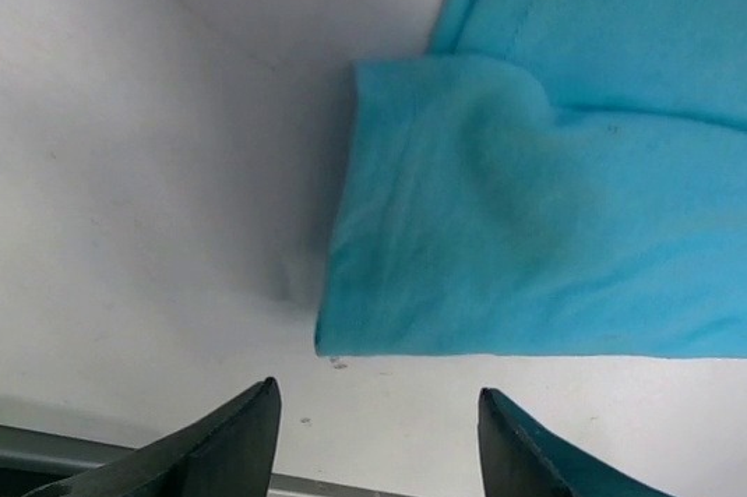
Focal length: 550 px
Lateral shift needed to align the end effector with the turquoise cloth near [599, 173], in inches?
2.4 in right
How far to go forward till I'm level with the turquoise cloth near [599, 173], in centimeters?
5.3 cm
